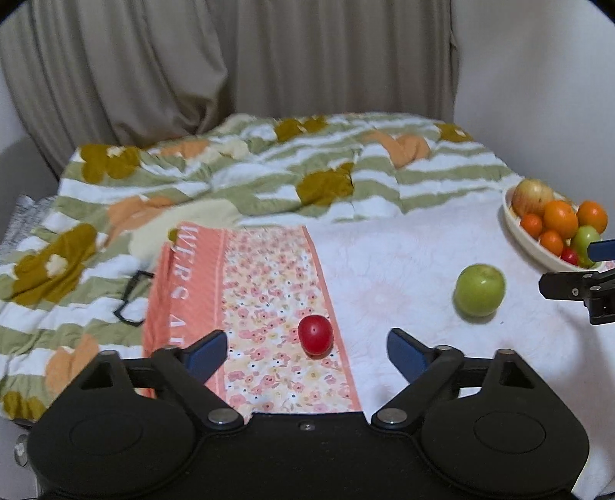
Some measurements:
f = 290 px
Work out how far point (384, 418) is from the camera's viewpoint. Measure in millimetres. roughly 61 mm
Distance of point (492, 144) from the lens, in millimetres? roughly 981 mm
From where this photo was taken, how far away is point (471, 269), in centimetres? roughly 23.7 cm
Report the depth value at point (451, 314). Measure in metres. roughly 0.255 m
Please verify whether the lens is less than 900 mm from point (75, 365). yep
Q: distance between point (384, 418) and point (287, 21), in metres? roughly 1.374 m
